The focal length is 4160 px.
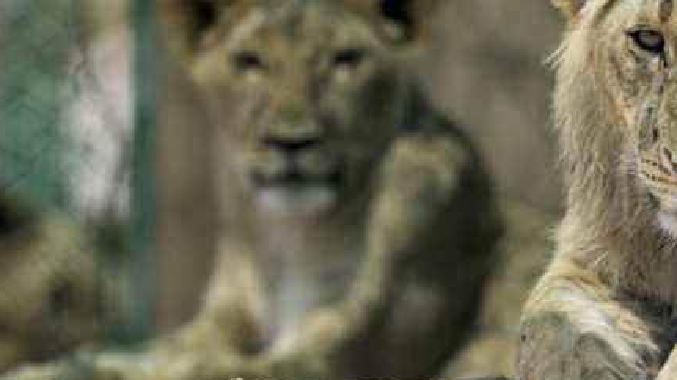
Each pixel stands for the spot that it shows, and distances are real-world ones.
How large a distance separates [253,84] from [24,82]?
1.85 m

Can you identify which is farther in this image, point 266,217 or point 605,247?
point 266,217

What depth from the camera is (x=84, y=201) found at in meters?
13.4

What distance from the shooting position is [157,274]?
41.7ft

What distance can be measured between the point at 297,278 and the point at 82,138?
1553mm

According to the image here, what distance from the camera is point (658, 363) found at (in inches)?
239

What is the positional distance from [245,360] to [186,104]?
1.93m

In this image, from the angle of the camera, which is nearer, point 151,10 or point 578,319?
point 578,319

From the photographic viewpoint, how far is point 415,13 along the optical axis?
11.3 m

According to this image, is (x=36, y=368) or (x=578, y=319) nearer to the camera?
(x=578, y=319)

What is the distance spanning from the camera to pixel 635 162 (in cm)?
594

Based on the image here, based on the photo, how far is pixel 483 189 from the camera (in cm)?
1113

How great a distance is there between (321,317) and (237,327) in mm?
549

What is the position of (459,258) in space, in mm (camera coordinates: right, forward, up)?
(324, 11144, -183)

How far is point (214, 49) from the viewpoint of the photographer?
11.5 metres

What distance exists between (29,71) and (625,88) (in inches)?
279

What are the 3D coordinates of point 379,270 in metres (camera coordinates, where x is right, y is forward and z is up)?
(0.11, 11.06, -0.22)

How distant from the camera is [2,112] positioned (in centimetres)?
1280

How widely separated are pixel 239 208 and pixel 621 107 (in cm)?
567

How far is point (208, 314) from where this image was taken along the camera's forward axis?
11609 millimetres

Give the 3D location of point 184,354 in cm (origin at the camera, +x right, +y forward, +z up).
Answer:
(-41, 1104, -44)
